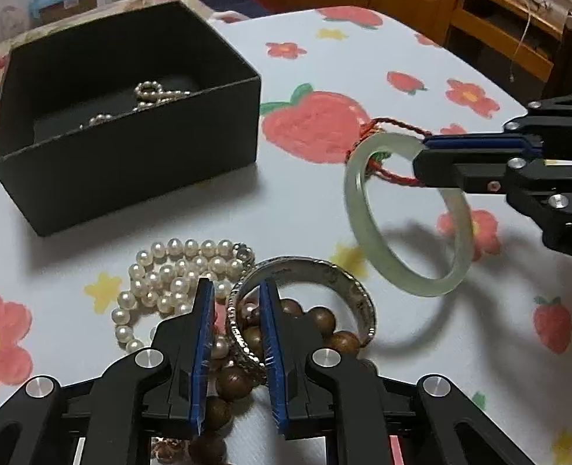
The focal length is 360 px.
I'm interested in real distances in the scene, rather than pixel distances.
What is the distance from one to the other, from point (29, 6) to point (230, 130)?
6.572 feet

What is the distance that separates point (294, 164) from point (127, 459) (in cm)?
17.6

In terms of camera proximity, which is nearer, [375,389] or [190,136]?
[375,389]

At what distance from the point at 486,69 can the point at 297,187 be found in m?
1.49

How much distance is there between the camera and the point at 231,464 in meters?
0.11

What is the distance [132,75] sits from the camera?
225mm

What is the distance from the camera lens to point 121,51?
0.688 ft

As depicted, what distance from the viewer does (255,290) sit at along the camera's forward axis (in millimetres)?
148

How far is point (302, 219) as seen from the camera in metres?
0.18

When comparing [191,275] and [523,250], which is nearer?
[191,275]

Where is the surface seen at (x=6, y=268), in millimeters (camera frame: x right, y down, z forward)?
(-140, 22, 141)

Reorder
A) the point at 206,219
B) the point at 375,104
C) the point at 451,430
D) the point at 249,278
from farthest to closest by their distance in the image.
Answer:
the point at 375,104 > the point at 206,219 > the point at 249,278 > the point at 451,430

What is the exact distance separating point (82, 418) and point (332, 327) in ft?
0.33

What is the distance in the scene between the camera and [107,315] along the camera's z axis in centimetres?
13.9

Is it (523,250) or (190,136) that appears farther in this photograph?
(523,250)

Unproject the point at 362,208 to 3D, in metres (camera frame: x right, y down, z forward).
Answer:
(0.027, -0.008, 0.124)

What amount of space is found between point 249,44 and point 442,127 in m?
0.18

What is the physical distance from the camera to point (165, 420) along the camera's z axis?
0.205 ft

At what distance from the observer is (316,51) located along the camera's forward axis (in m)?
0.29

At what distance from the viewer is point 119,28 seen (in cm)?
19.7

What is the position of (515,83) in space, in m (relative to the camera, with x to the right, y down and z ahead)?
(0.866, -0.510, 1.042)

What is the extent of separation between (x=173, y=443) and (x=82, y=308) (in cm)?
7.2

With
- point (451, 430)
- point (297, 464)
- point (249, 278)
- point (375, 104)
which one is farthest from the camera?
point (375, 104)
